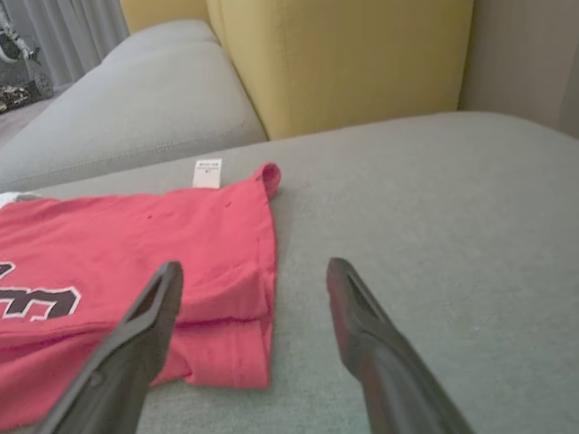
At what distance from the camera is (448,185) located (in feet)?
1.03

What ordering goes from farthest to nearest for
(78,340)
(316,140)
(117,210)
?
(316,140), (117,210), (78,340)

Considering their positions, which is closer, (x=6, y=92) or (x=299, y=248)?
(x=299, y=248)

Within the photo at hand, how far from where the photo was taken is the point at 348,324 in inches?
3.36

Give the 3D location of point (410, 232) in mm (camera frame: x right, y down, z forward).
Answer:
(85, 12, 266)

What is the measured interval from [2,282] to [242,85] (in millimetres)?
819

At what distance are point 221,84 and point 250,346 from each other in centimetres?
76.6

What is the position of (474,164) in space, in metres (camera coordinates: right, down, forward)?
(0.165, -0.047, 0.344)

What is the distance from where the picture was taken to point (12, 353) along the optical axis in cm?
18.4

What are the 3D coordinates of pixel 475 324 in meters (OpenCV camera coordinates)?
(0.100, 0.058, 0.201)

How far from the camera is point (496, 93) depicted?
1.880 ft

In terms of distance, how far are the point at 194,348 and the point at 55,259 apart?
0.16 m

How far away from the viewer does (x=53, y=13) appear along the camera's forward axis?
299.0 centimetres

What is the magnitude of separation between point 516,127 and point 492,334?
317 millimetres

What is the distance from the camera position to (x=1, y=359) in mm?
184

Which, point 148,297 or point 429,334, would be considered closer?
point 148,297

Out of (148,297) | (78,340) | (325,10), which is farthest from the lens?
(325,10)

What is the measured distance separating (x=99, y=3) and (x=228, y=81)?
304.6 centimetres

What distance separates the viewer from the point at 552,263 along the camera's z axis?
0.23 metres

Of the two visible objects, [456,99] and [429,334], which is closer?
[429,334]

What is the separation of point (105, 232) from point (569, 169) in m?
0.39

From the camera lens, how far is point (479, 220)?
272mm

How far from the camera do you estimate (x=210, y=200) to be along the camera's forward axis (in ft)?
1.03
